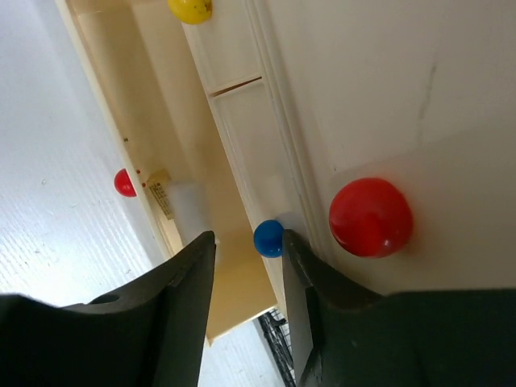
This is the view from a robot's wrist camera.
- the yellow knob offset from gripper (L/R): 2 centimeters left
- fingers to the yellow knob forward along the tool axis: 5 centimeters
